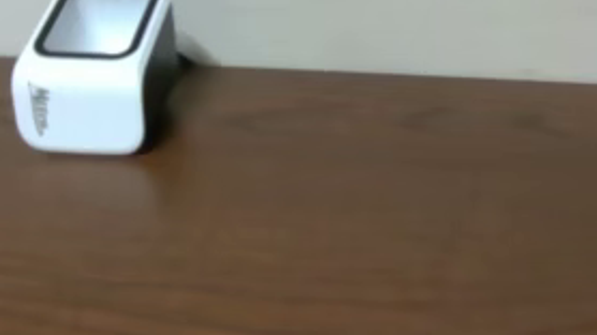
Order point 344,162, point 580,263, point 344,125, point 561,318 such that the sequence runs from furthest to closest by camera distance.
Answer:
point 344,125, point 344,162, point 580,263, point 561,318

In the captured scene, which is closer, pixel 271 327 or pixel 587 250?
pixel 271 327

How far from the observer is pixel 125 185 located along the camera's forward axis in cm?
46.6

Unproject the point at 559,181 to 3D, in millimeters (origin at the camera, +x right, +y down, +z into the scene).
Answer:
(177, 9, 453)

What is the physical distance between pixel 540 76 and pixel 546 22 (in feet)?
0.161

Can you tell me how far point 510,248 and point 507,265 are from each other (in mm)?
17

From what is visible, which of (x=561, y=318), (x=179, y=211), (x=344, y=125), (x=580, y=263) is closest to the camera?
(x=561, y=318)

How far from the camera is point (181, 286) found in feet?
1.237

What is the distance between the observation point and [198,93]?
0.586m

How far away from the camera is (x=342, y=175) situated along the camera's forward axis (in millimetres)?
471

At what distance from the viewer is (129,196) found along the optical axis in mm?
455

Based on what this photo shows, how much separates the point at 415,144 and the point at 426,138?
1.2 cm

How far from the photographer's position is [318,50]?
61.4cm

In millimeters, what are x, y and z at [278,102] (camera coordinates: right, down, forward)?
(-14, -53, 571)

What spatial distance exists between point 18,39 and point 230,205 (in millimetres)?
324

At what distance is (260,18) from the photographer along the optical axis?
0.607 m

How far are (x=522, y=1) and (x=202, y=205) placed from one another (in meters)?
0.317

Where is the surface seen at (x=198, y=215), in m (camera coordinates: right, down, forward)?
(-0.059, 0.029, 0.433)

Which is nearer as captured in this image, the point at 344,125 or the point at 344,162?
the point at 344,162

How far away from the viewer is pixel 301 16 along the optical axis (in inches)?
23.61

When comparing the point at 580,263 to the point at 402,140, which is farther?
the point at 402,140

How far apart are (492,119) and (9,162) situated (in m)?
0.350

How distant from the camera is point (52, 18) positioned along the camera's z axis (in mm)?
514
